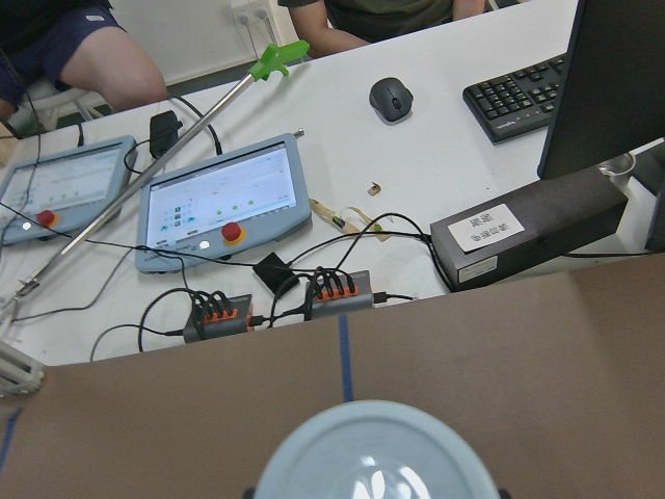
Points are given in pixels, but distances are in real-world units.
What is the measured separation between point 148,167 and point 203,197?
14.4 cm

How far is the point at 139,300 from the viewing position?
758 mm

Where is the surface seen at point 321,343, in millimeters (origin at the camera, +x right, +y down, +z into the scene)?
(-13, 105, 528)

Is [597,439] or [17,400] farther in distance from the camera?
[17,400]

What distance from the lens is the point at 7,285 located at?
33.68 inches

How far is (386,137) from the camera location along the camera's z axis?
2.772 ft

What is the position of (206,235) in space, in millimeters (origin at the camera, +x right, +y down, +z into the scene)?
(-204, -20, 768)

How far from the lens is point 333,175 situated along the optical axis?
820 millimetres

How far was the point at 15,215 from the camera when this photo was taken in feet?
3.038

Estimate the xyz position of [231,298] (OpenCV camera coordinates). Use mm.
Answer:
(-149, 74, 697)

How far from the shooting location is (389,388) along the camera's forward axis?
0.482 meters

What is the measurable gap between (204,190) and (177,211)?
0.058 m

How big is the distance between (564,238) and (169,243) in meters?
0.582

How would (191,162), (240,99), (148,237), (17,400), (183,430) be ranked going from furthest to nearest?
1. (240,99)
2. (191,162)
3. (148,237)
4. (17,400)
5. (183,430)

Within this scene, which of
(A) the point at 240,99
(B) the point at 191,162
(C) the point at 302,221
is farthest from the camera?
(A) the point at 240,99

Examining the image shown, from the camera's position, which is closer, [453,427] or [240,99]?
[453,427]

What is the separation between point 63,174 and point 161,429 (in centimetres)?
67.1

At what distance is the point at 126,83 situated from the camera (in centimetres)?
116.8

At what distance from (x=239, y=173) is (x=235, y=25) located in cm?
162.2

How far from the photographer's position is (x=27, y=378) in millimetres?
557

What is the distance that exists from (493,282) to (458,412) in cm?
22.4

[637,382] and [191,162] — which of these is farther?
[191,162]

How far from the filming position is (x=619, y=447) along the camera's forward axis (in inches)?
16.01
